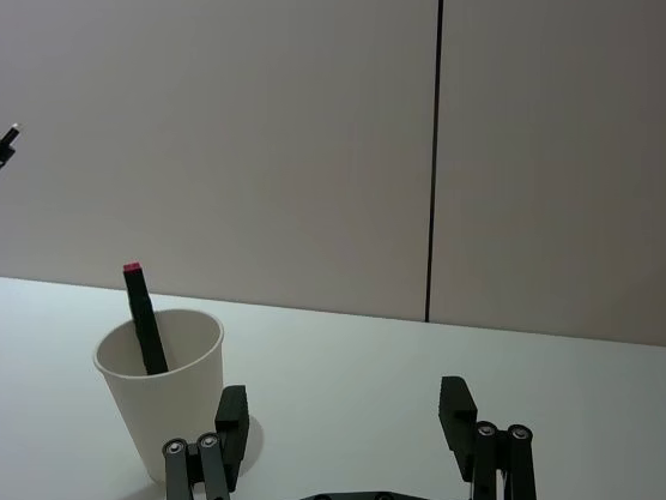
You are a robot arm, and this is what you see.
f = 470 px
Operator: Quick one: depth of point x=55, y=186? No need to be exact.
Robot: roughly 0.65 metres
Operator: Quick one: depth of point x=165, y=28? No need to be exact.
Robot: roughly 0.54 metres
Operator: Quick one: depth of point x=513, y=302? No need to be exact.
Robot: roughly 0.58 metres
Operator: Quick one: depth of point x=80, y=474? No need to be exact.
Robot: roughly 0.40 metres
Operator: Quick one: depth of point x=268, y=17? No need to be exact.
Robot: roughly 0.51 metres
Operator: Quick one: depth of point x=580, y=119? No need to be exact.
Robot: roughly 0.48 metres
